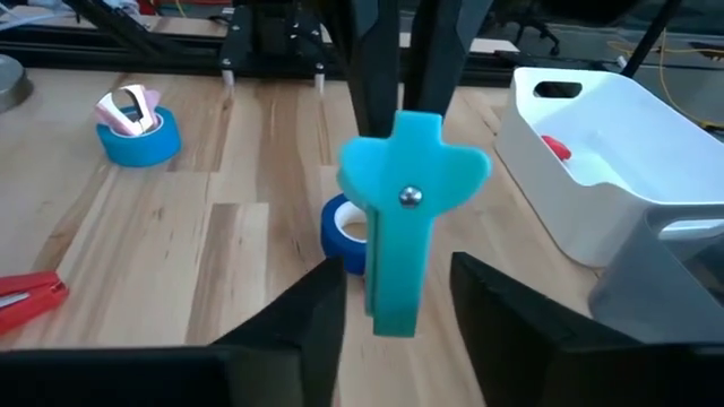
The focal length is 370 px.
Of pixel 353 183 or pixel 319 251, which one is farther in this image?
pixel 319 251

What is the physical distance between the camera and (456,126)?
42.4 centimetres

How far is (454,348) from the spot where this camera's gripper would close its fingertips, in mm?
147

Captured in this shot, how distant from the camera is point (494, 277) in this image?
0.282 ft

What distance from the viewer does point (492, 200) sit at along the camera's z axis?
337 millimetres

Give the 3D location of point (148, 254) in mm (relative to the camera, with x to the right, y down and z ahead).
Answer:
(-153, 35, 250)

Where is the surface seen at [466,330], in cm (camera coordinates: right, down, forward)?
(2.4, 3.2, 9.2)

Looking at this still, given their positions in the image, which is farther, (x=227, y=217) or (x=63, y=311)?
(x=227, y=217)

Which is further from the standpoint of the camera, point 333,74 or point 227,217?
point 333,74

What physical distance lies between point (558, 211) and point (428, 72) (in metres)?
0.251

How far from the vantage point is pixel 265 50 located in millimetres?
439

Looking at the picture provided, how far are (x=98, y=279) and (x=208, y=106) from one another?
22.0 centimetres

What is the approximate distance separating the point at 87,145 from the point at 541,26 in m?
3.842

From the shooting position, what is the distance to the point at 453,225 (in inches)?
12.14

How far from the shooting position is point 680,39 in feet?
12.198

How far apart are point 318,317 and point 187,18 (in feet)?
1.996

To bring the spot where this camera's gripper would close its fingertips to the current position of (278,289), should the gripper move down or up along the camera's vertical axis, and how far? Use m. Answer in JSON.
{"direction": "down", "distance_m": 0.039}

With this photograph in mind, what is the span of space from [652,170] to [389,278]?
1.248 feet

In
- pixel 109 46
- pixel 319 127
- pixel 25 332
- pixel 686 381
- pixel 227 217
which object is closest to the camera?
pixel 686 381

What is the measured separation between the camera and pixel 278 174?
32.6cm

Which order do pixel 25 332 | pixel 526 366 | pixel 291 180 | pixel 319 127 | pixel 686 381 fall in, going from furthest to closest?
pixel 319 127 → pixel 291 180 → pixel 25 332 → pixel 526 366 → pixel 686 381

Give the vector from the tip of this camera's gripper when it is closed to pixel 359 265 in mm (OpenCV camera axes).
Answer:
(-19, 24, 143)

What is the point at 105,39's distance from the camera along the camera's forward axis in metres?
0.428

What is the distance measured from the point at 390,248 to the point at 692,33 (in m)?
5.331

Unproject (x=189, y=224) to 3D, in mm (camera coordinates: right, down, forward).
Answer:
(-136, 15, 274)

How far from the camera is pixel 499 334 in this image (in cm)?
7.4

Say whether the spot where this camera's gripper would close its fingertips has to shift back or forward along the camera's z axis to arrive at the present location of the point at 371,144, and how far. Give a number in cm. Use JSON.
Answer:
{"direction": "back", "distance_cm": 2.9}
